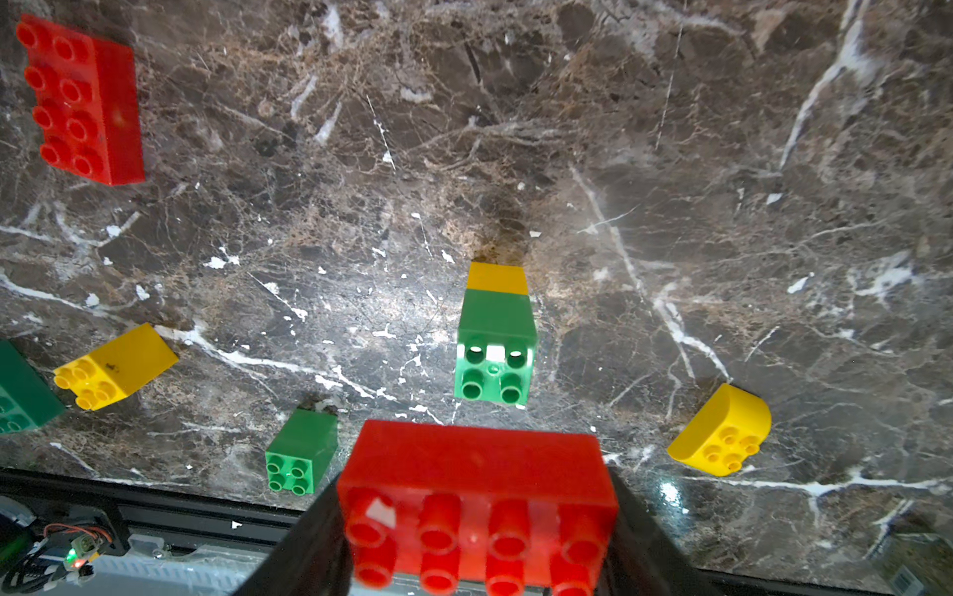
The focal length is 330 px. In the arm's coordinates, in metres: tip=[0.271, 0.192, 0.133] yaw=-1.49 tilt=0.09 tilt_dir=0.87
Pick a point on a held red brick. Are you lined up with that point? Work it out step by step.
Held red brick: at (477, 495)
Where the gripper would land: (477, 486)
Gap right in the picture: about 0.001 m
Gap up in the picture: about 0.018 m, after correcting for the viewing angle (in raw pixels, the point is below the landing spot)
Picture right, in the arm's axes = (cos(yaw), sin(yaw)) = (cos(-1.49), sin(-1.49)) = (0.081, -0.997)
Picture up, in the arm's axes = (-sin(yaw), cos(yaw)) = (0.997, 0.081)
Move = gap right * picture right + gap up * picture up = 0.001 * (0.081, -0.997) + 0.018 * (0.997, 0.081) = (0.018, 0.000) m
Goal = tip + move = (0.271, 0.192) + (0.018, 0.000) = (0.289, 0.192) m
Distance to move = sqrt(0.018^2 + 0.000^2) = 0.018 m
Lined up (within 0.02 m)? 0.018 < 0.02, so yes
